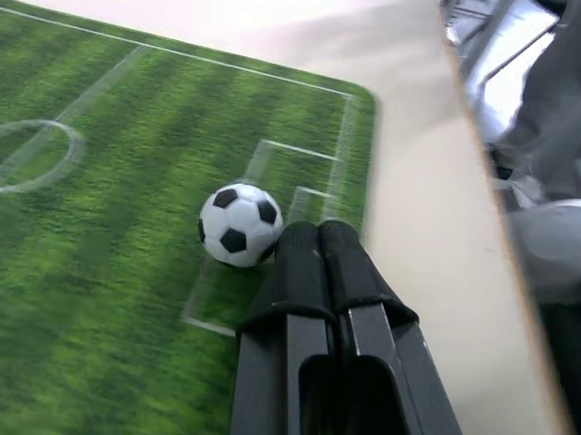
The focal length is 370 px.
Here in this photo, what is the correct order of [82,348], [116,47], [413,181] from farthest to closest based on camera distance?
[116,47] → [413,181] → [82,348]

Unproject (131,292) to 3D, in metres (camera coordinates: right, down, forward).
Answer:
(-0.041, 0.020, 0.096)

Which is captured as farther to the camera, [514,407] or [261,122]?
[261,122]

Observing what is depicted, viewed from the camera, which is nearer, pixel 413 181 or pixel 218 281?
pixel 218 281

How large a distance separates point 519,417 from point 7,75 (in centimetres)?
22.0

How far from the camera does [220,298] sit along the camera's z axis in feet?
0.32

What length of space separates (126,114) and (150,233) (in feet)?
0.21

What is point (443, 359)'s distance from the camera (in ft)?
0.31

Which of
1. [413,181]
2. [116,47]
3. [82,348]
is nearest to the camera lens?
[82,348]

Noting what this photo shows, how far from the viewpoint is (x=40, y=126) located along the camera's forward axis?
137 mm

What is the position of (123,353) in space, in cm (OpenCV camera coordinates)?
(-3.9, 3.2, 8.6)

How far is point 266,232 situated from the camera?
0.312 feet

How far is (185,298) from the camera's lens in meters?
0.10

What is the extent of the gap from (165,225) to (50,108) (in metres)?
0.08

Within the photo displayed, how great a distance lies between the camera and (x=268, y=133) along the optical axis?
150 mm

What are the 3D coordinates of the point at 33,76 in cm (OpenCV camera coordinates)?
(-11.3, -6.2, 16.0)

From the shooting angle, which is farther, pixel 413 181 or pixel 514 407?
pixel 413 181

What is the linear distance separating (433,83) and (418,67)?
0.02 metres

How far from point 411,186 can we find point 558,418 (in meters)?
0.08

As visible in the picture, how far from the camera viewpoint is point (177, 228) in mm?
112

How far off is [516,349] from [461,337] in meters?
0.01

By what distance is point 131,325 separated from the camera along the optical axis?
0.09 metres

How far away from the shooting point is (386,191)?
5.33 inches
